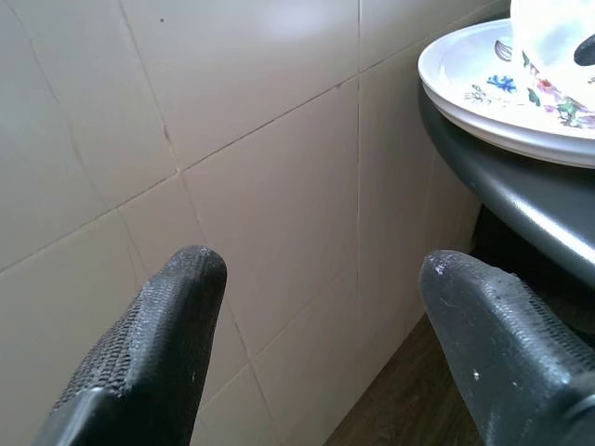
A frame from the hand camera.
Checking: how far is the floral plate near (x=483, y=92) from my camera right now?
I'd estimate 27.8 cm.
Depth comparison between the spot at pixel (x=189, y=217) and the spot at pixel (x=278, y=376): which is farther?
The farther one is the spot at pixel (x=278, y=376).
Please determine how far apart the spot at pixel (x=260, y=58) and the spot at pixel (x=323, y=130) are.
Around 9.9 cm.
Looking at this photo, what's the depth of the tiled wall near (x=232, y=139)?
That's 26.3 cm.
